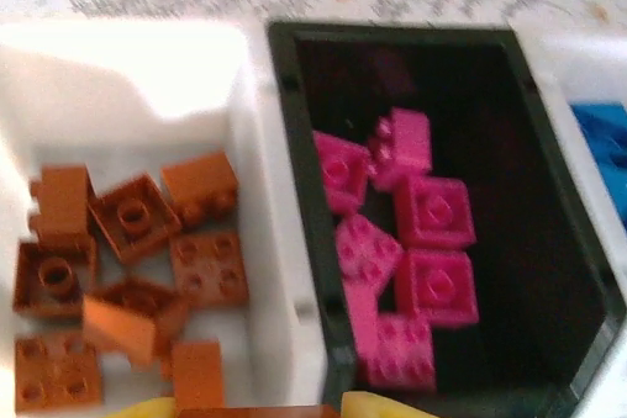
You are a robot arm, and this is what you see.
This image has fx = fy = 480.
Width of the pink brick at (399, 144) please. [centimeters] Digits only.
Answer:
2.9
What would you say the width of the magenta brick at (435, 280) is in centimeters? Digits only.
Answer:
3.7
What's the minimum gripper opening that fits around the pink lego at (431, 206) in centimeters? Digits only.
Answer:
3.7
